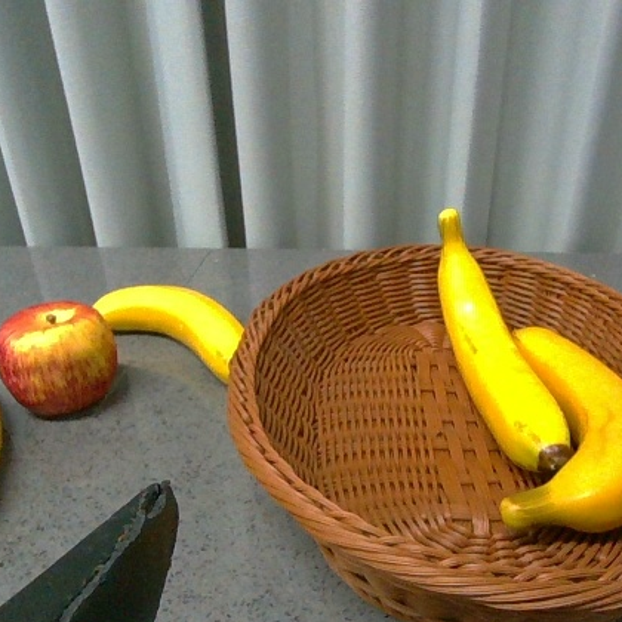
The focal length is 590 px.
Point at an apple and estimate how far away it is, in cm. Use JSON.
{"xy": [54, 348], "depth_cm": 35.6}
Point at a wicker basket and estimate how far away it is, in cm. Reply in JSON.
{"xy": [356, 425], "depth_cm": 35.2}
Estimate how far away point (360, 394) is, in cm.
38.0
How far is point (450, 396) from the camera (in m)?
0.380
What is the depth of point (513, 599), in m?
0.196
